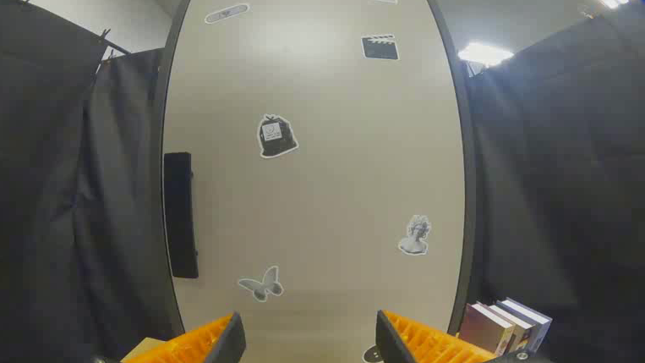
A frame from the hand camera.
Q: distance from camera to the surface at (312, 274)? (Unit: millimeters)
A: I'd say 297 mm.
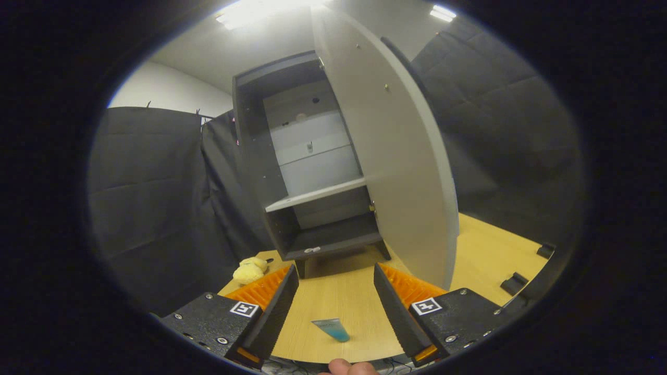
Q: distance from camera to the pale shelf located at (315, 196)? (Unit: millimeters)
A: I'd say 497 mm.
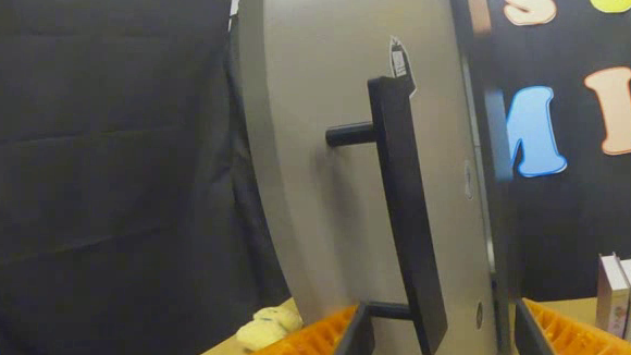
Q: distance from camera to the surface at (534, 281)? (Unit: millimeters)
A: I'd say 943 mm.
